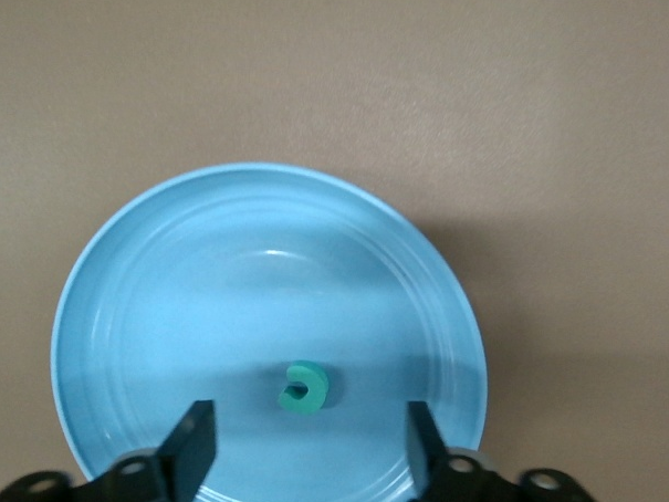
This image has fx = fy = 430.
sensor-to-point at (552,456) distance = 21 cm
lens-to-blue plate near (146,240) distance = 20 cm
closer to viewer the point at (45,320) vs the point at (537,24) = the point at (537,24)
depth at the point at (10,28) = 21 cm
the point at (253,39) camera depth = 20 cm
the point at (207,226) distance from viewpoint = 20 cm
